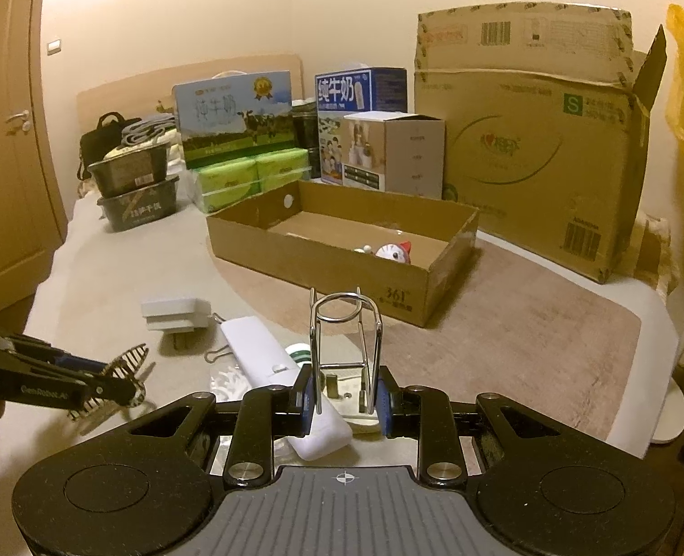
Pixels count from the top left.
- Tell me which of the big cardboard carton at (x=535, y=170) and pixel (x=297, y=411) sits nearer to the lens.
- Pixel (x=297, y=411)
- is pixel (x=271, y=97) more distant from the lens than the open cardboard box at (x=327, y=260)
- Yes
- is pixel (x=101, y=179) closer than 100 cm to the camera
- Yes
